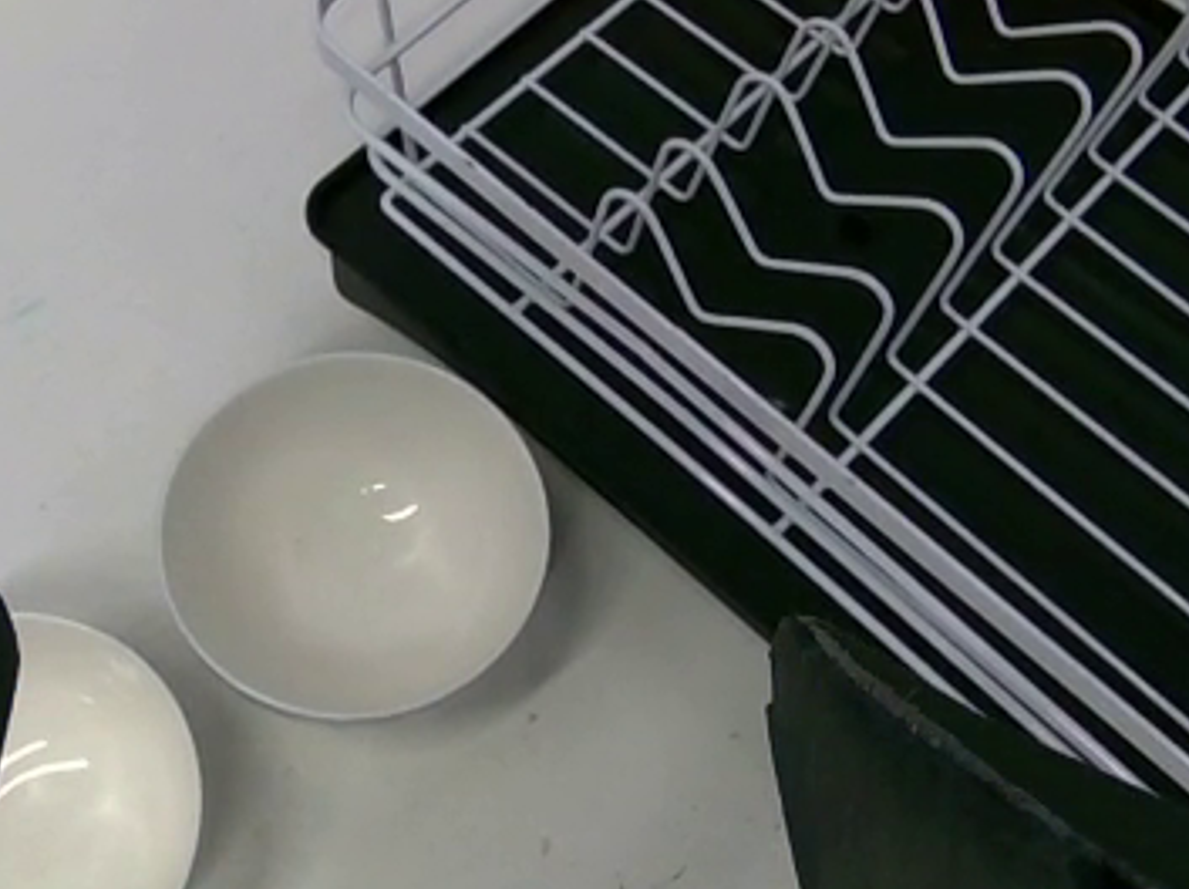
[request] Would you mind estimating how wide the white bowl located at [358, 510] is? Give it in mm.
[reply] approx. 117mm
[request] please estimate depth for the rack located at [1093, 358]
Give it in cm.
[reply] approx. 42.9cm
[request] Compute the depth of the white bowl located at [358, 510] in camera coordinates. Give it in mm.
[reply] approx. 439mm
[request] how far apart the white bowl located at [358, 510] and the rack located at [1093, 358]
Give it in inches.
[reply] approx. 9.7in
